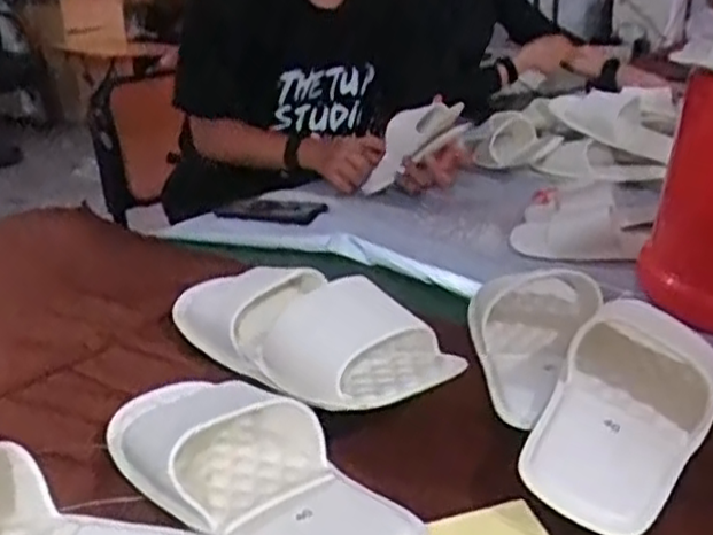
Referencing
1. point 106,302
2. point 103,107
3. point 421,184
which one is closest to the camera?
point 106,302

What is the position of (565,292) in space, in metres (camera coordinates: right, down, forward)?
(0.177, 0.021, 0.690)

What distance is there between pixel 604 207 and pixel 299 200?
0.477 m

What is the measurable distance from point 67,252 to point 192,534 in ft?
1.533

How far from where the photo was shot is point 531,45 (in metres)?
2.063

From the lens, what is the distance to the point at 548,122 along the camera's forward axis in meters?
1.485

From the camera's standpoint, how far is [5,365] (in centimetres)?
63.2

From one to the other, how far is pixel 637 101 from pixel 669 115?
0.087 metres

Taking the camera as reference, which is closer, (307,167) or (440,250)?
(440,250)

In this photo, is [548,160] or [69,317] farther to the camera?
[548,160]

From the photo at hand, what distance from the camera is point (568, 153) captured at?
140.8cm

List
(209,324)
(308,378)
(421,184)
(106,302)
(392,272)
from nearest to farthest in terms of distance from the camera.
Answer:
(308,378) → (209,324) → (106,302) → (392,272) → (421,184)

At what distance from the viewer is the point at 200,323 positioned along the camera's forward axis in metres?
0.660

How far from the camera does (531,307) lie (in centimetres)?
67.6

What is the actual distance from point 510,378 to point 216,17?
1.102 meters

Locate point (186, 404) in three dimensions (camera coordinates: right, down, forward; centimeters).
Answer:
(-11.0, 8.9, 54.0)

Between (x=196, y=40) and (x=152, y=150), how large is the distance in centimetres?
35.8

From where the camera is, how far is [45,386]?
0.614 metres

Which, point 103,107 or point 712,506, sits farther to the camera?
point 103,107

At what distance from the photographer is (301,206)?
1302mm

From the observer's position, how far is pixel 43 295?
75.1cm

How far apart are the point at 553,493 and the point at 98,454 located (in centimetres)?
27.7

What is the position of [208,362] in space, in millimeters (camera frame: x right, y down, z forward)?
(-112, 72, 627)
